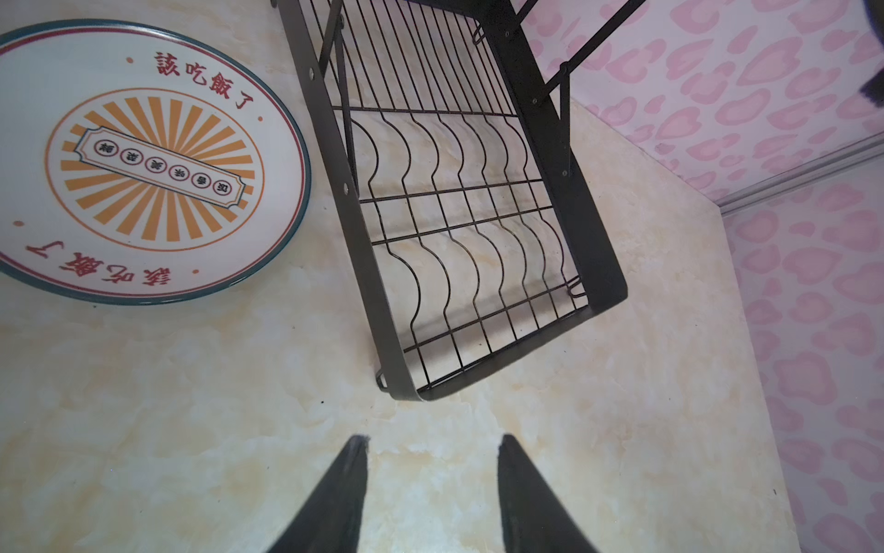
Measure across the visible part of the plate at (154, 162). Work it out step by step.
Real size ≈ 20.0 cm
Edges: (154, 27), (154, 303)
Size in pixels = 303 - 27 = 276 px
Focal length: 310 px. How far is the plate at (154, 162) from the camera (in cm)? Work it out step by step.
Depth = focal length * real size / size in pixels = 310 * 20.0 / 276 = 22.5 cm
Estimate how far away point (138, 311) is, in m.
0.203
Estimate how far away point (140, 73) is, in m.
0.233
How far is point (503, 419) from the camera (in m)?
0.308
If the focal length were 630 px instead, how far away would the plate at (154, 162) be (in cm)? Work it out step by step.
Depth = focal length * real size / size in pixels = 630 * 20.0 / 276 = 45.7 cm
